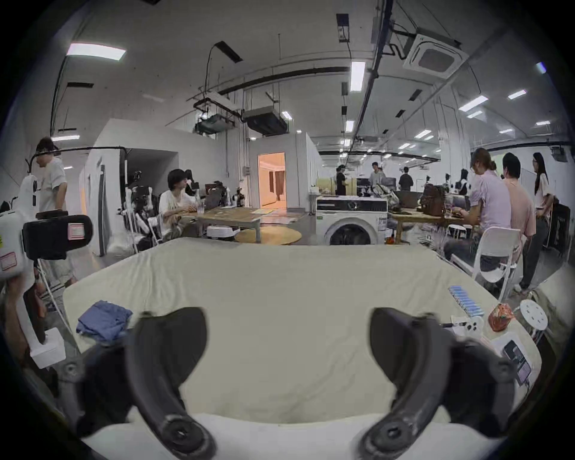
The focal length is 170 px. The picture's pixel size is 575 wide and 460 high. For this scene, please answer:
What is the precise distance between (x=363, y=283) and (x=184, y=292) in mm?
690

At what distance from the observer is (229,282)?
64.9cm

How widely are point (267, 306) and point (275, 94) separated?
765.5cm

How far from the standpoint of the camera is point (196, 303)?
0.495 metres

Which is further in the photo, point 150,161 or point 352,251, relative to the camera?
point 150,161

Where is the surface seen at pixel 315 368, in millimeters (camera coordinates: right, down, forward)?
(60, 291, 278)

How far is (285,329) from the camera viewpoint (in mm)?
402

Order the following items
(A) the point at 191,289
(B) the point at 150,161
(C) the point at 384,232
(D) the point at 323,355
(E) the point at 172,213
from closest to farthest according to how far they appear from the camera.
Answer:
1. (D) the point at 323,355
2. (A) the point at 191,289
3. (C) the point at 384,232
4. (E) the point at 172,213
5. (B) the point at 150,161

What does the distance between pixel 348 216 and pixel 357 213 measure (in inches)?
2.92

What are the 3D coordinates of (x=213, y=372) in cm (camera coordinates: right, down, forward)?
(-15.6, 30.1, 25.6)

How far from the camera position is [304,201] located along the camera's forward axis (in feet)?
20.888

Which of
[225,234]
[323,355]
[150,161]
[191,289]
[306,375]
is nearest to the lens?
[306,375]

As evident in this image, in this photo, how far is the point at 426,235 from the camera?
9.347 ft

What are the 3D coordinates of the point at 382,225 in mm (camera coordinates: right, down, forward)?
(756, -42, 1224)

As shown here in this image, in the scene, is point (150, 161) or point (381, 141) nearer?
point (150, 161)

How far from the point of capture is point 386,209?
1.195m

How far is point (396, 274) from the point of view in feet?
2.049

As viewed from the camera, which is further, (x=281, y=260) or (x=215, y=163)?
(x=215, y=163)

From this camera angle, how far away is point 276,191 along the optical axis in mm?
6840

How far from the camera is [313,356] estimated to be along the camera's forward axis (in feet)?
1.019

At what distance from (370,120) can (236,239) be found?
8.436 meters

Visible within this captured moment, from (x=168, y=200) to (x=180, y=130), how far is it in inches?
162.41

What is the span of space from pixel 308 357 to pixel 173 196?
2027 mm
